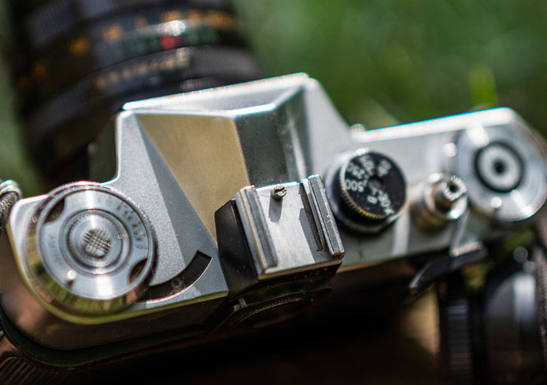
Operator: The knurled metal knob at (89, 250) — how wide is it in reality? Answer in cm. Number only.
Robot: 2.9
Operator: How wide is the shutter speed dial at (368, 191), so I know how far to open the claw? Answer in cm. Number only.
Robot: 1.8
